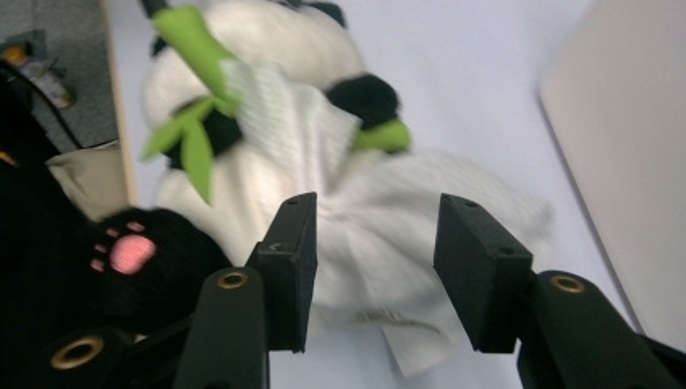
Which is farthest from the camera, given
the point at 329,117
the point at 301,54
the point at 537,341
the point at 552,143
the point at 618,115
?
the point at 552,143

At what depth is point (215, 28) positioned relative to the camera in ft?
0.562

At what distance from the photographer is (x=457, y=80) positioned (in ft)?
1.023

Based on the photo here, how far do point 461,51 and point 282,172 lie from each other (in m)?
0.254

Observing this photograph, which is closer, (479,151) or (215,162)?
(215,162)

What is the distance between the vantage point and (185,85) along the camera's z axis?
0.181 m

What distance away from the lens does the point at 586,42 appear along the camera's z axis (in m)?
0.238

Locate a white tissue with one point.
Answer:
(364, 235)

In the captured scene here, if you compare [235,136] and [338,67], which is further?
[338,67]

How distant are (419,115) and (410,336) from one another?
0.580 ft

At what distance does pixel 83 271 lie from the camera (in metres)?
0.120

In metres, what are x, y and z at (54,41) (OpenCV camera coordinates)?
(-0.988, -0.524, 1.196)

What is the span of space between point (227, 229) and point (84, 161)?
33.1cm

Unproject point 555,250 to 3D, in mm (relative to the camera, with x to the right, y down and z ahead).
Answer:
(154, 40, 252)

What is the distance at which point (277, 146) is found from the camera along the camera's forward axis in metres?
0.151

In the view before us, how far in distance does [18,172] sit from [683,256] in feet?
1.732

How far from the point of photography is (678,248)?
192 mm

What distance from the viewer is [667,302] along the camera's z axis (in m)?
0.204
